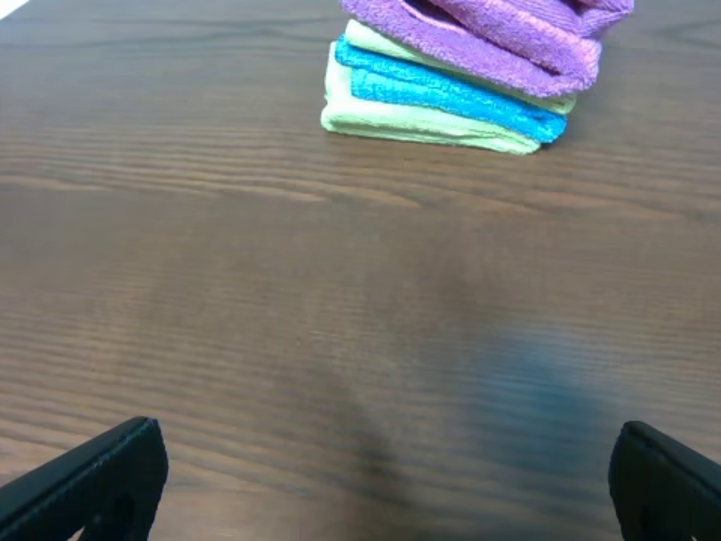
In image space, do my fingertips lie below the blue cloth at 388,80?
yes
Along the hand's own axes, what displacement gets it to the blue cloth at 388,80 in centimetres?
right: 0.3, up: 4.4, forward: 27.4
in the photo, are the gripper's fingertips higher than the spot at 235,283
no
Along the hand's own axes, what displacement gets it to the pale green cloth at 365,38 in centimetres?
left: 1.1, up: 6.9, forward: 26.6
